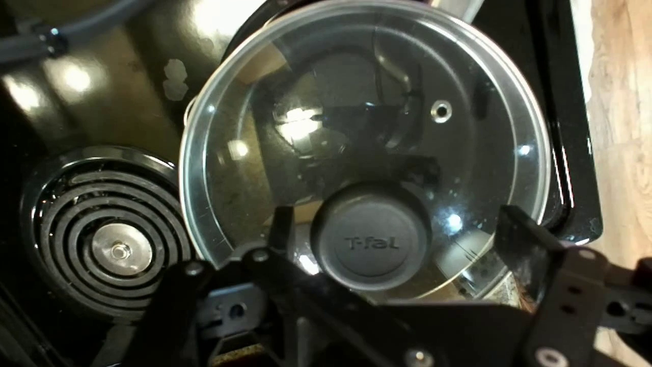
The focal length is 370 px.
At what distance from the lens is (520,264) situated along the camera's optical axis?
14.2cm

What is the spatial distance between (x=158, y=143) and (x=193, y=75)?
0.217ft

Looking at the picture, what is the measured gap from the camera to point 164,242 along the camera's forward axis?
33.8 centimetres

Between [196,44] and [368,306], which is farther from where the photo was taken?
[196,44]

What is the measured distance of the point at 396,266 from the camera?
0.166 metres

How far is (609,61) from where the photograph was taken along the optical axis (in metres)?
1.151

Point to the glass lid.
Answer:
[364,148]

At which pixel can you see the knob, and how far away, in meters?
[371, 236], 0.163 meters

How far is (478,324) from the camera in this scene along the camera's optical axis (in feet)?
0.295

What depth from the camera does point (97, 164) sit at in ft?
1.030

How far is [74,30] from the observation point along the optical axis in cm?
28.5

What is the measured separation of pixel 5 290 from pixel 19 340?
5.2 centimetres

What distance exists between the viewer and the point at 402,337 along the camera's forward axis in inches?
2.93

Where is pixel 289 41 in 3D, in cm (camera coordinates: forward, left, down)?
(20.6, 2.2, -7.9)

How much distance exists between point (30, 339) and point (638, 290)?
19.15 inches

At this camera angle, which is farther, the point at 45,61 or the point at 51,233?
the point at 51,233

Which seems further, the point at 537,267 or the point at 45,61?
the point at 45,61

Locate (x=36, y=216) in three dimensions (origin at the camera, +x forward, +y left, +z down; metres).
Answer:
(0.331, 0.259, 0.029)

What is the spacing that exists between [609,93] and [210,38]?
134.8 cm
